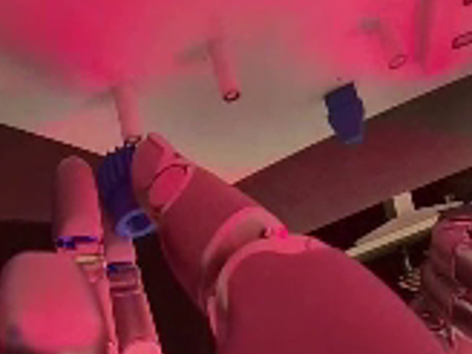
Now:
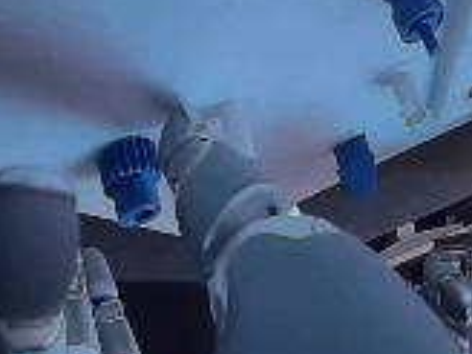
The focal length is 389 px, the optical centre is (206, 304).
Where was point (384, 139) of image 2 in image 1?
[372, 86]
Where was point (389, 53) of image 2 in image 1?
out of view
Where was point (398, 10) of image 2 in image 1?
out of view
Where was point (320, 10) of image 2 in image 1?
out of view
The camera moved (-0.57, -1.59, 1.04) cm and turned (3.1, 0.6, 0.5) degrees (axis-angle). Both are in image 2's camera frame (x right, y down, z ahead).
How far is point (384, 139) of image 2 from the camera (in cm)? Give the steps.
In image 1: (372, 86)
Lens distortion: too large to triangulate
Depth ~ 19.8 cm
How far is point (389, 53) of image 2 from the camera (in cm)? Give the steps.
In image 1: out of view, so can't triangulate
Depth ~ 12.1 cm
